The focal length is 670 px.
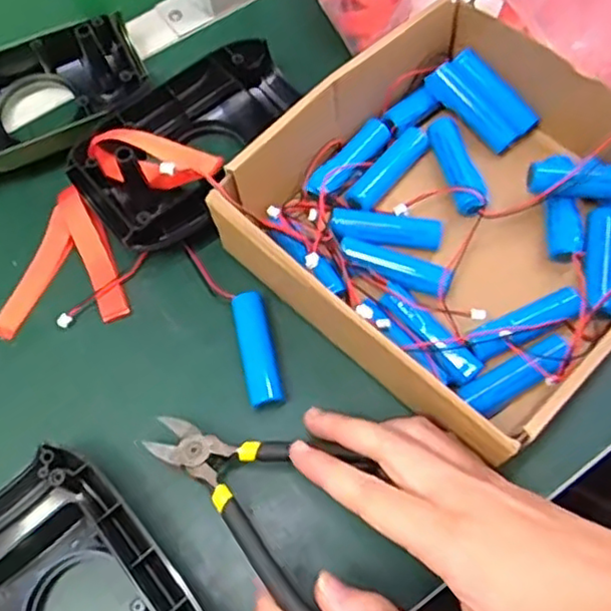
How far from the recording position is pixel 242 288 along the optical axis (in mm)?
405

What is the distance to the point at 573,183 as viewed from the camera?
391 mm

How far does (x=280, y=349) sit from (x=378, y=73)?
7.06 inches

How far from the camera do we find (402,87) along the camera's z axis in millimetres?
434

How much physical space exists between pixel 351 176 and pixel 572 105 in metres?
0.139

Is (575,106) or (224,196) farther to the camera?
(575,106)

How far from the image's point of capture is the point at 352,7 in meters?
0.458

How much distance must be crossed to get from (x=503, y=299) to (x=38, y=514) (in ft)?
0.919

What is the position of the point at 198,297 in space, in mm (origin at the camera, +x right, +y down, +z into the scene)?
(-66, -5, 408)

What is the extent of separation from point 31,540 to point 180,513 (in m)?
0.076

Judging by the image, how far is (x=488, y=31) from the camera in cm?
41.6

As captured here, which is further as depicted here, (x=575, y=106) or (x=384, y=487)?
(x=575, y=106)

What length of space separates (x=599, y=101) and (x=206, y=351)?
0.890 feet

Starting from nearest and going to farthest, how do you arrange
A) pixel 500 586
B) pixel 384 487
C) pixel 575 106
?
pixel 500 586
pixel 384 487
pixel 575 106

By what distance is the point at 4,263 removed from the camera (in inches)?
16.71

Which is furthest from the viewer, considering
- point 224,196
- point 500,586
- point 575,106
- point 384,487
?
point 575,106

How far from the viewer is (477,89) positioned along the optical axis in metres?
0.426

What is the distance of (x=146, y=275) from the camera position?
413 mm

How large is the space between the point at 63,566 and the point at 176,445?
0.083m

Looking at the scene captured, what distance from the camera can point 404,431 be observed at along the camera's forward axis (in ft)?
1.091

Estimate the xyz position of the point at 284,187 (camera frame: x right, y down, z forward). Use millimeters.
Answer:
(-14, -75, 423)

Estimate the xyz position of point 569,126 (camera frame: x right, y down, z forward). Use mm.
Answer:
(164, -112, 419)

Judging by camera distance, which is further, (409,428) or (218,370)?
(218,370)
